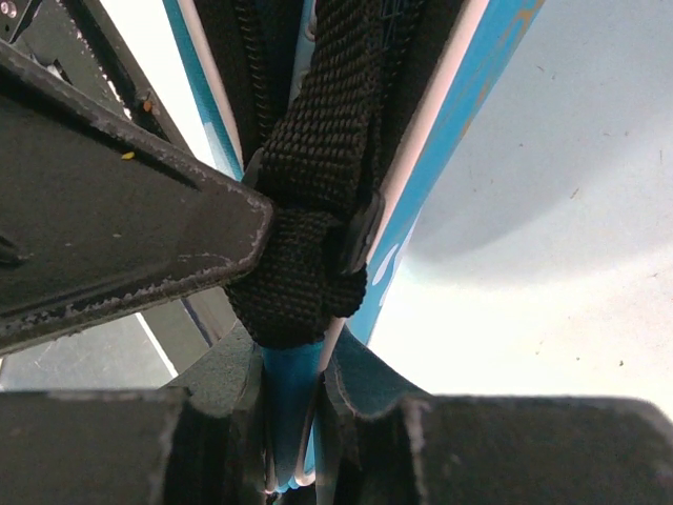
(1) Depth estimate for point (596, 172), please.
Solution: 254 mm.
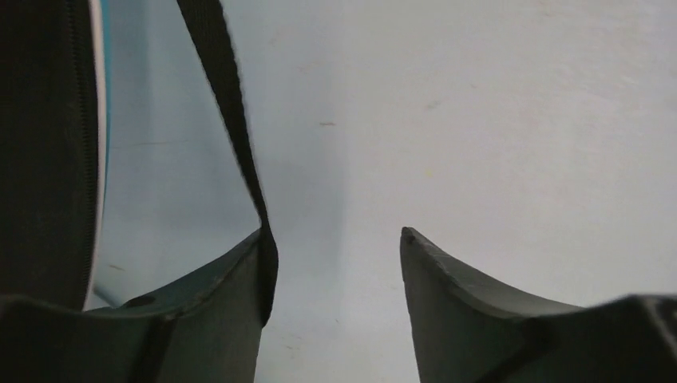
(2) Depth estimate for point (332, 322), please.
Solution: 272 mm.
